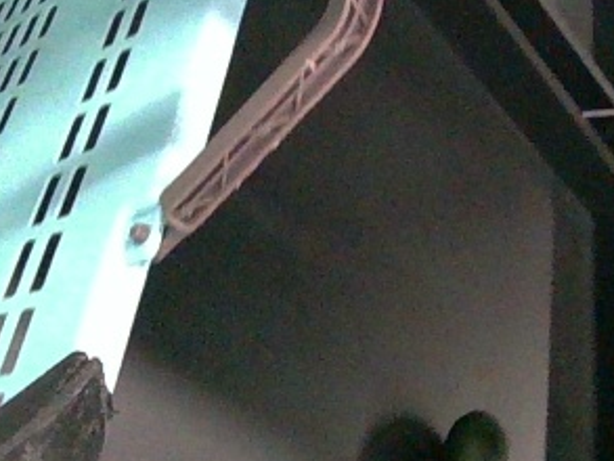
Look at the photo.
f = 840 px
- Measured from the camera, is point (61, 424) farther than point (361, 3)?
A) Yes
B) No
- B) No
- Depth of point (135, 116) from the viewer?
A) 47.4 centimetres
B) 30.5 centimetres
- B) 30.5 centimetres
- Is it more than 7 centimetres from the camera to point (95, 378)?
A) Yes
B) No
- A) Yes
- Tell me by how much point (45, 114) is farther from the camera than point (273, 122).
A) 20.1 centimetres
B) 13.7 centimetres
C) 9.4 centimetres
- C) 9.4 centimetres
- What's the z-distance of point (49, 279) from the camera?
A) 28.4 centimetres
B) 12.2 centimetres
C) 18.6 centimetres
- A) 28.4 centimetres
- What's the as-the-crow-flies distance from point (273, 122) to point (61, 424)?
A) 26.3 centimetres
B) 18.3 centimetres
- B) 18.3 centimetres
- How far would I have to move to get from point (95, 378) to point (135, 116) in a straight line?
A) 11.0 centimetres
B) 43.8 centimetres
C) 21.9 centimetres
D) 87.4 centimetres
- C) 21.9 centimetres
